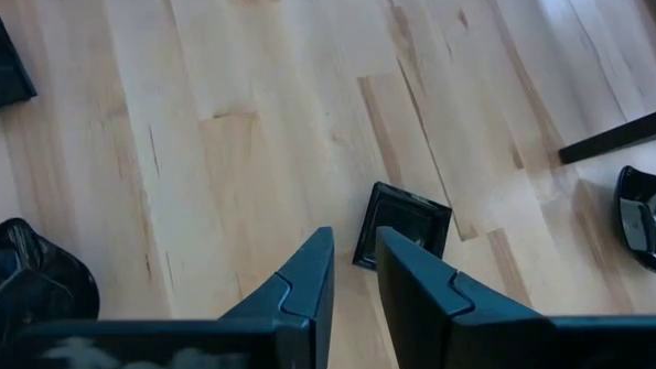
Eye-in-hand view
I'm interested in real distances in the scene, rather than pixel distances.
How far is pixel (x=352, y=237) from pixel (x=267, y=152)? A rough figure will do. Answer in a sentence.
It comes to 0.09 m.
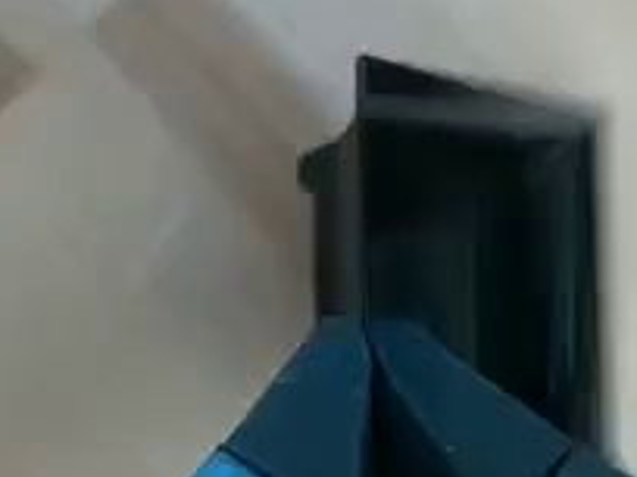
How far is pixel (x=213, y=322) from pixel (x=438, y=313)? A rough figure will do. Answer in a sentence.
It comes to 0.03 m.
